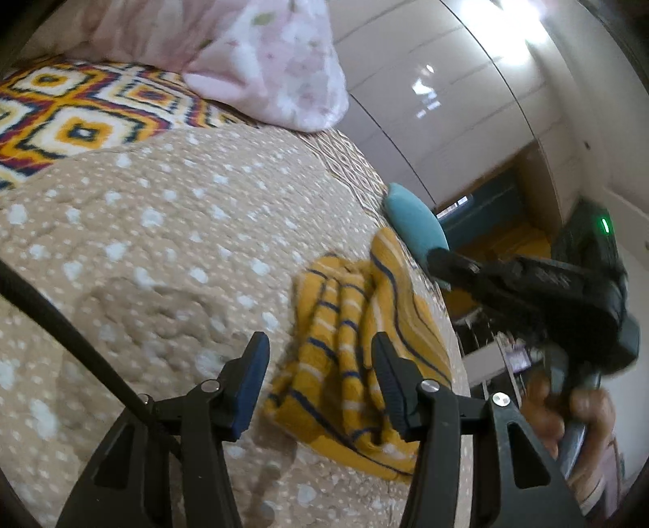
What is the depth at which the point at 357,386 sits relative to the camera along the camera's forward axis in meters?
0.134

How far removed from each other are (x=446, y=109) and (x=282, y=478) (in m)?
2.318

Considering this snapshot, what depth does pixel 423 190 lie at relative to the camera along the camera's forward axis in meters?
2.009

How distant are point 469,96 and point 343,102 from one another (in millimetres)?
1650

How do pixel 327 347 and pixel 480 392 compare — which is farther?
pixel 480 392

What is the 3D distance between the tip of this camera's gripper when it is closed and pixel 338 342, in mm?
34

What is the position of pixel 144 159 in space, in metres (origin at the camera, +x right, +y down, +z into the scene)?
(-0.137, -0.087, 0.144)

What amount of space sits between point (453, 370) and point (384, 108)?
6.387 feet

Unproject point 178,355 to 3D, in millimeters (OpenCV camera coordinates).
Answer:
(-73, 42, 107)

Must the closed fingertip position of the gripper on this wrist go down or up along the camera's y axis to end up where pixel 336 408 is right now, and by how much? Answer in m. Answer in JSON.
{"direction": "down", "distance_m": 0.048}

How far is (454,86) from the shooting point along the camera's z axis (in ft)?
4.632

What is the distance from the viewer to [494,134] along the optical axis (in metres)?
1.560

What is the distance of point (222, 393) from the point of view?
0.219ft

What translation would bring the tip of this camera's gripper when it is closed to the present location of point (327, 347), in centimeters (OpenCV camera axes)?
(0.4, 1.4, 2.7)

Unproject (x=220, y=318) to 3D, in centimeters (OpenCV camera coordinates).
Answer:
(-6.2, 2.8, 14.3)

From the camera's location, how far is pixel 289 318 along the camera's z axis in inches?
7.65

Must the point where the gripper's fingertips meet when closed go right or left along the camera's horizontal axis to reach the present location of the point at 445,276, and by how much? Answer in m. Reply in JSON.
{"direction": "right", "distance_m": 0.087}

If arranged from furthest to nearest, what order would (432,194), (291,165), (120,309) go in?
(432,194), (291,165), (120,309)

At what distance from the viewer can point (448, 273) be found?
0.515 ft

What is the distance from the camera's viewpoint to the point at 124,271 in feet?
0.335

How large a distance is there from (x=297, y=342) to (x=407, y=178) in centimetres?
212.9

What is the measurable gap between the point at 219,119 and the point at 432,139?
6.623 ft

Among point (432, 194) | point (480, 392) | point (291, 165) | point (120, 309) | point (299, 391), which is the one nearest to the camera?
point (120, 309)

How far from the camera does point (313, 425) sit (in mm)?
124

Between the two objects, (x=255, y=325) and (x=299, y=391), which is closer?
(x=299, y=391)

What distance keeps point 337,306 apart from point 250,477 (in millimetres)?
135

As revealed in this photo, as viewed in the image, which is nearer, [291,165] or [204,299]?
[204,299]
